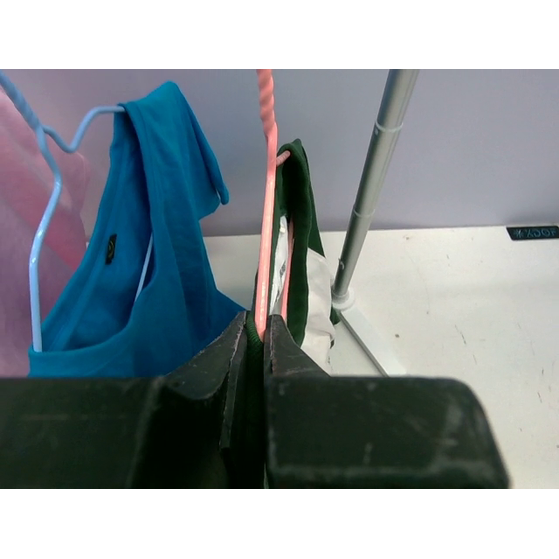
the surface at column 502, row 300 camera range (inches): 24
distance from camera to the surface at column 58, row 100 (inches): 16
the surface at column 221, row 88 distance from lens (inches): 17
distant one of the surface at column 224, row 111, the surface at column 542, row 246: surface at column 542, row 246
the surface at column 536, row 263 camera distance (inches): 25
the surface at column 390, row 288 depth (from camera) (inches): 24
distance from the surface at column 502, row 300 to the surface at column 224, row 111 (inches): 22
